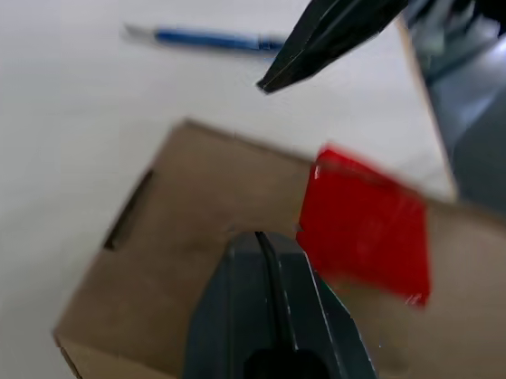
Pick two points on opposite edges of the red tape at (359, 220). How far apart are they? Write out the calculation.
Real size ~ 3.9 cm
Endpoints: (302, 204), (427, 241)
Size in the image = sqrt((427 - 302)**2 + (241 - 204)**2) = 130 px
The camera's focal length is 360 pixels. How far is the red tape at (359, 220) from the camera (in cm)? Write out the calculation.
Distance = focal length * real size / size in the image = 360 * 3.9 / 130 = 10.8 cm
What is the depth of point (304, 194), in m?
0.11
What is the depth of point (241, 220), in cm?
10.7
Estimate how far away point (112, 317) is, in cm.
8.4
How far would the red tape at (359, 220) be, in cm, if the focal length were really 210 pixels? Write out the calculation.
Distance = focal length * real size / size in the image = 210 * 3.9 / 130 = 6.3 cm
